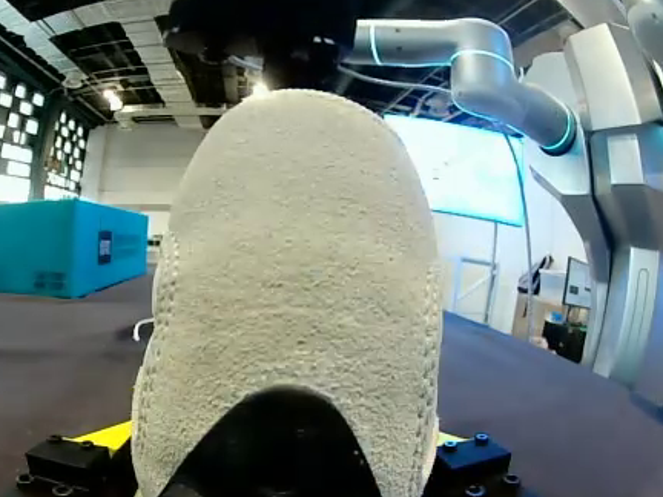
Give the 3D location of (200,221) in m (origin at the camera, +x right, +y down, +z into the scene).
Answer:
(-0.025, -0.006, 0.060)

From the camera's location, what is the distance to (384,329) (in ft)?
0.194

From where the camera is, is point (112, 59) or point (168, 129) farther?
point (168, 129)

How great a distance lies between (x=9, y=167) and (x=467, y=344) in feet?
21.929

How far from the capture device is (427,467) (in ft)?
0.189

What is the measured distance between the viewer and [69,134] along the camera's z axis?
471.0 cm

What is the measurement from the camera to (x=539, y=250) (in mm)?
2780

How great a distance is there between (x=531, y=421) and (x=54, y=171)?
7117 mm

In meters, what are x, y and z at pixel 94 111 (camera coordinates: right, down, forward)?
(-4.714, -3.191, 5.072)

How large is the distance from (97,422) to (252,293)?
13.3 centimetres

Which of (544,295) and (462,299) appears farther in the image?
(462,299)

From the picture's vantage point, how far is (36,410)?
97mm

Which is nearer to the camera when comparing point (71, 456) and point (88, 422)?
point (71, 456)

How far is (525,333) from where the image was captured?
261.2 centimetres

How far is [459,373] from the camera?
0.260 m

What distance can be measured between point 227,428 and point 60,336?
0.267 meters

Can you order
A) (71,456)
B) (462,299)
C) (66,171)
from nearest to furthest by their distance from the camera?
1. (71,456)
2. (462,299)
3. (66,171)

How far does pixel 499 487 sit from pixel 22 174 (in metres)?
6.838

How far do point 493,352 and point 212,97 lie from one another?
6.849 metres

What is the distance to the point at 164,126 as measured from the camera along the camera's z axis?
5.844 m

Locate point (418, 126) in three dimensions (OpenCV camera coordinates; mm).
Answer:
(623, -854, 2102)

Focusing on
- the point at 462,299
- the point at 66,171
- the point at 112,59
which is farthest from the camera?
the point at 66,171

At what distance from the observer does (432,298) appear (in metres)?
0.066
